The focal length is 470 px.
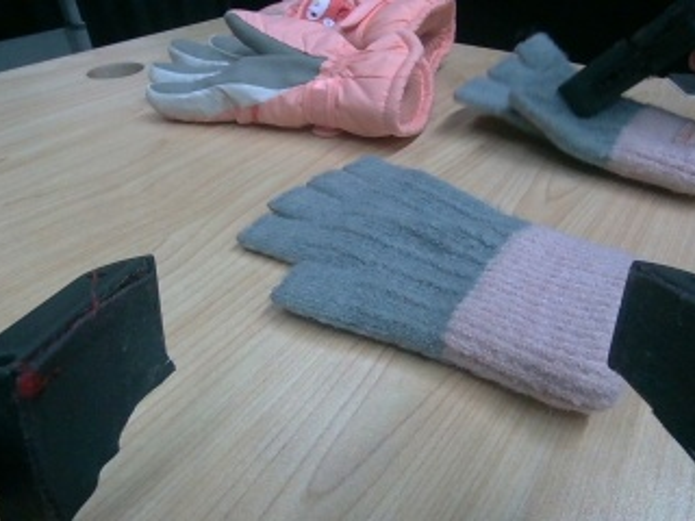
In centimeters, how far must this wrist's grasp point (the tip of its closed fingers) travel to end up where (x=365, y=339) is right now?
6.0

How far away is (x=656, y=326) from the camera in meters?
0.079

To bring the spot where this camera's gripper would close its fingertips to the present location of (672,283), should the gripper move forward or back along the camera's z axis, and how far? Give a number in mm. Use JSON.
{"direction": "back", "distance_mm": 36}

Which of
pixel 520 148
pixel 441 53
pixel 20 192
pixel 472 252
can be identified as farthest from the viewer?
pixel 441 53

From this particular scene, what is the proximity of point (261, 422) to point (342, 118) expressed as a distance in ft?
0.637

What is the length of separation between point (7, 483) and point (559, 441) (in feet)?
0.439

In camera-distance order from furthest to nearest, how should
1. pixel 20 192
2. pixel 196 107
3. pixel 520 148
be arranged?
pixel 196 107 > pixel 520 148 > pixel 20 192

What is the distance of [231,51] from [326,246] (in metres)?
0.219

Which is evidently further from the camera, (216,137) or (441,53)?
(441,53)

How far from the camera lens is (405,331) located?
15.9cm

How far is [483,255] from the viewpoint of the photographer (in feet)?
0.607

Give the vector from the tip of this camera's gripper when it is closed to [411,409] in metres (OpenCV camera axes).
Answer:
(0.011, 0.039, 0.034)

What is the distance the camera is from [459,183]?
0.256m

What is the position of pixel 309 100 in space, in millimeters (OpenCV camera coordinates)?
(-23, -97, 286)

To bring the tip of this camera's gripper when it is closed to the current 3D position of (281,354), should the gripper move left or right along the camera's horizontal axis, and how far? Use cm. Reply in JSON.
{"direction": "left", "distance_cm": 3.2}

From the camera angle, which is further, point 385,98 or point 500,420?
point 385,98

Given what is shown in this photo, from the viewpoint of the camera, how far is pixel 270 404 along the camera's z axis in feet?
0.487

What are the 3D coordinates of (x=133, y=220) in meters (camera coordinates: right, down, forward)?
(-0.105, -0.020, 0.231)

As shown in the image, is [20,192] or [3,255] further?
[20,192]

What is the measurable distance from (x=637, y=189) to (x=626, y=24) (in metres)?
0.295

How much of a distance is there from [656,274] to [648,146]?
0.674 ft

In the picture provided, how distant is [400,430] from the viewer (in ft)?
0.464

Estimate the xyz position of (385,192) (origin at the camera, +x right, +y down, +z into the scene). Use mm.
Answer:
(18, -33, 229)

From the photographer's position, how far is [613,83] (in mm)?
256

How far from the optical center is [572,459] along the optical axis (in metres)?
0.134

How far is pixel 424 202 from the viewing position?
8.69 inches

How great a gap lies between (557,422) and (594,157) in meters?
0.168
